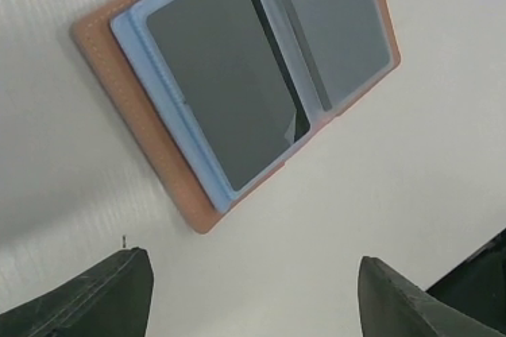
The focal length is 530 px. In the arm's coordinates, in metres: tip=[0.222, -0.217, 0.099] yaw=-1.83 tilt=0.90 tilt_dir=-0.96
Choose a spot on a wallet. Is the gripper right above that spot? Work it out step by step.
Wallet: pixel (226, 61)
Spot straight below the gripper: (123, 201)
Gap right in the picture ~ 0.046 m
Gap up in the picture ~ 0.057 m
Picture right, in the arm's axes = (cos(yaw), sin(yaw)) = (cos(-1.83), sin(-1.83)) = (-0.256, -0.967)
Picture up, in the arm's axes = (-sin(yaw), cos(yaw)) = (0.967, -0.256)
Move = gap right * picture right + gap up * picture up = 0.046 * (-0.256, -0.967) + 0.057 * (0.967, -0.256) = (0.043, -0.059) m
Goal = tip + move = (0.222, -0.217) + (0.043, -0.059) = (0.265, -0.276) m
Length of the move = sqrt(0.043**2 + (-0.059)**2) = 0.073 m
Lined up (within 0.02 m)? 0.073 >= 0.02, so no
